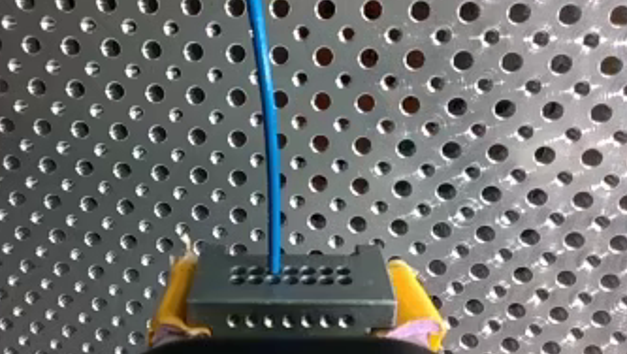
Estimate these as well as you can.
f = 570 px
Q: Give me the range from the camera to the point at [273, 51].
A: Relative to the camera, the point at [273, 51] sits at a depth of 26.2 cm.
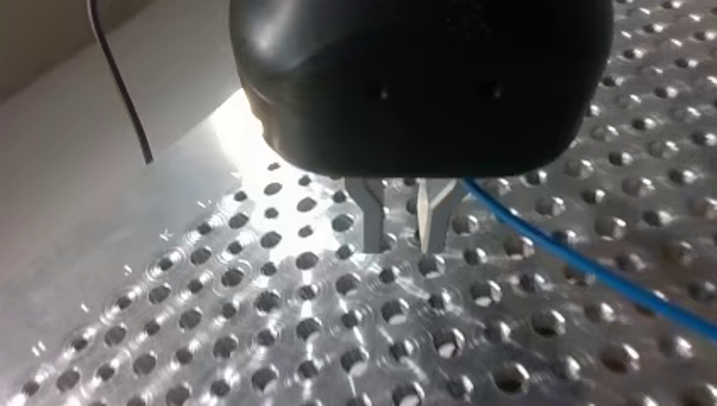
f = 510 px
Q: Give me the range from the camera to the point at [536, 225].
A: Relative to the camera, the point at [536, 225] sits at a depth of 16.9 cm.
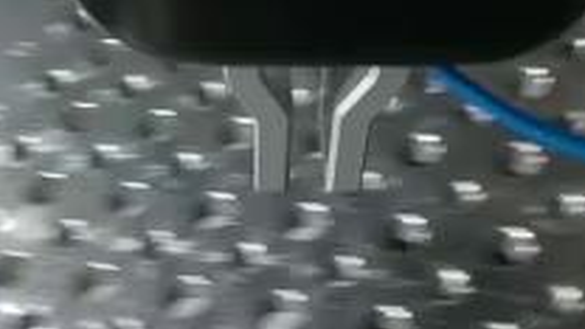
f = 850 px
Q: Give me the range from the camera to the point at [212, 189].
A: Relative to the camera, the point at [212, 189] sits at a depth of 18.5 cm.
